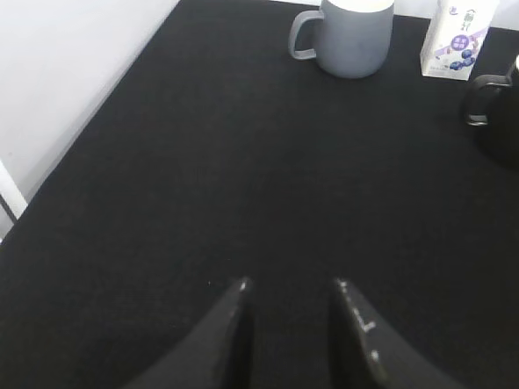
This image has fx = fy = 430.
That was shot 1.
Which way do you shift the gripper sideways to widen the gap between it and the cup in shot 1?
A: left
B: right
A
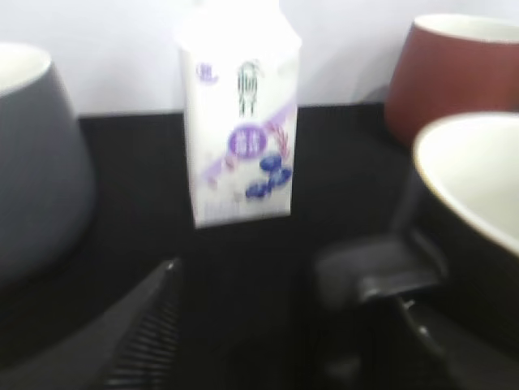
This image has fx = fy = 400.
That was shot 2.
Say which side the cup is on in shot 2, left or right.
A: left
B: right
A
